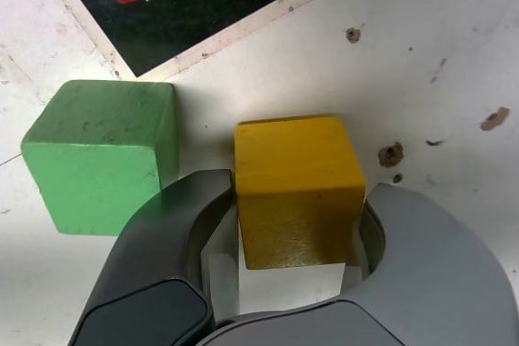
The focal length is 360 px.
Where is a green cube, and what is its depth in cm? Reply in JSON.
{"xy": [101, 154], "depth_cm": 10.3}
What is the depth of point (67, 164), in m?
0.106
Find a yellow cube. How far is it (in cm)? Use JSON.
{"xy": [298, 190], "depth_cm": 10.2}
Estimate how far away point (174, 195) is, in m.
0.102
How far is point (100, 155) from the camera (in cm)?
10.3
